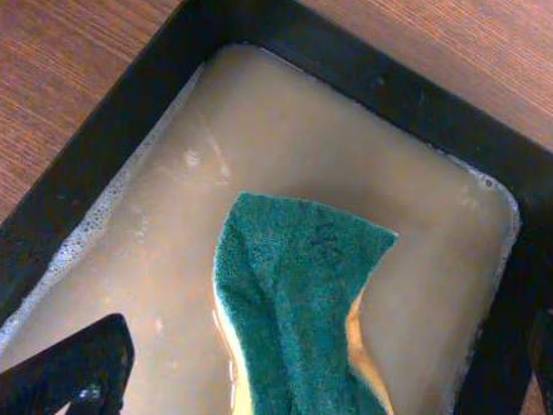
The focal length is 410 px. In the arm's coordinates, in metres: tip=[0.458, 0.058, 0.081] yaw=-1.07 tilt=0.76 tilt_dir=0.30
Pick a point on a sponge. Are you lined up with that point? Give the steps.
Sponge: pixel (301, 251)
Going straight down, the gripper lands at: (302, 325)
Offset right in the picture ≈ -0.001 m
Offset up in the picture ≈ 0.027 m
Picture right, in the arm's axes = (cos(yaw), sin(yaw)) = (cos(-1.07), sin(-1.07)) = (0.480, -0.877)
Picture up, in the arm's axes = (-sin(yaw), cos(yaw)) = (0.877, 0.480)
Move = offset right × picture right + offset up × picture up = -0.001 × (0.480, -0.877) + 0.027 × (0.877, 0.480) = (0.023, 0.014) m
Target = tip + move = (0.458, 0.058) + (0.023, 0.014) = (0.481, 0.072) m
Length of the move = √(0.023² + 0.014²) = 0.027 m
Lined up (within 0.02 m)? 0.027 ≥ 0.02, so no
